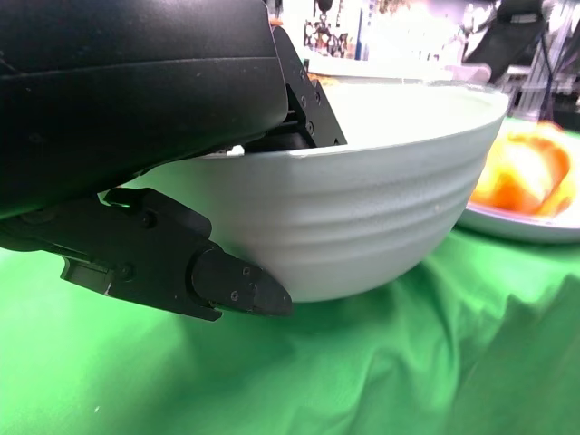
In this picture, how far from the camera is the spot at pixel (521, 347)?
21.8 cm
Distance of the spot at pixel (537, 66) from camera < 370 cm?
Yes
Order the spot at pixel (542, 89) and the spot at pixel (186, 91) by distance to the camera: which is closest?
The spot at pixel (186, 91)
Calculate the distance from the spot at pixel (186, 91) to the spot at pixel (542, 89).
263.0 cm
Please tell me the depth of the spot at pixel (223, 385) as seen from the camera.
14.7 cm
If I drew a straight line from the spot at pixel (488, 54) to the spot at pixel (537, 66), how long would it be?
56.1 cm
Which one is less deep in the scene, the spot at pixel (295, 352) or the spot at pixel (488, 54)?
The spot at pixel (295, 352)
